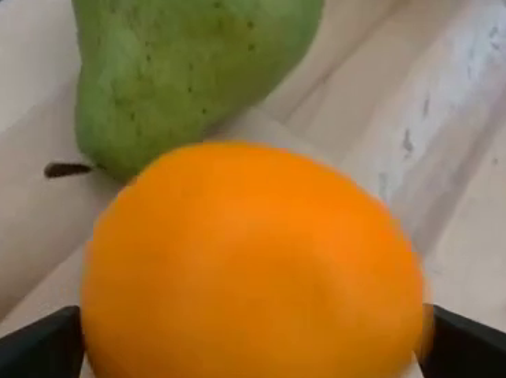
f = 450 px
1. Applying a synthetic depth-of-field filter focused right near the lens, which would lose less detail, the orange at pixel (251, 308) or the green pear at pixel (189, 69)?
The orange.
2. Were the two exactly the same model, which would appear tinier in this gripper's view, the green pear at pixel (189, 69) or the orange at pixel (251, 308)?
The green pear.
